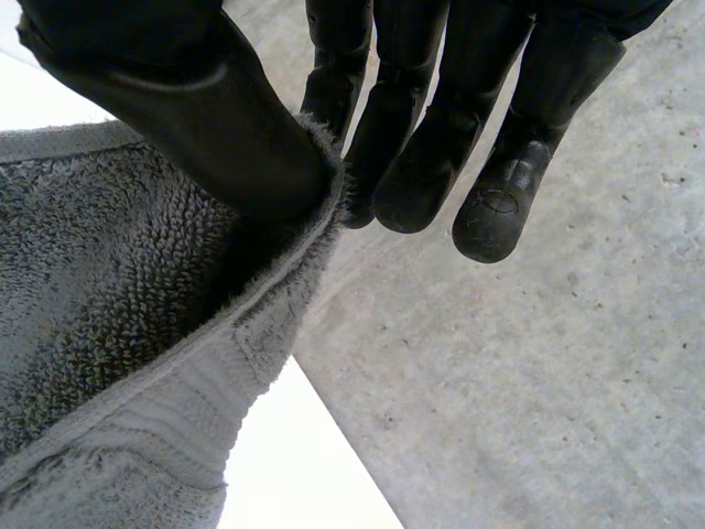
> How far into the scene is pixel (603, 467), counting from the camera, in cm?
Maybe 53.9 cm.
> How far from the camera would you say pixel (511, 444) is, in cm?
About 58.1 cm from the camera.
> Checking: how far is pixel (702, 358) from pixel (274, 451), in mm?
Around 520 mm, point to point.
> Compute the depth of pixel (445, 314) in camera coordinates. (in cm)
62.7 cm, roughly.
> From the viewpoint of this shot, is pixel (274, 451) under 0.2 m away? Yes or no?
No
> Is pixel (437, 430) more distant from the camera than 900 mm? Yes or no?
No
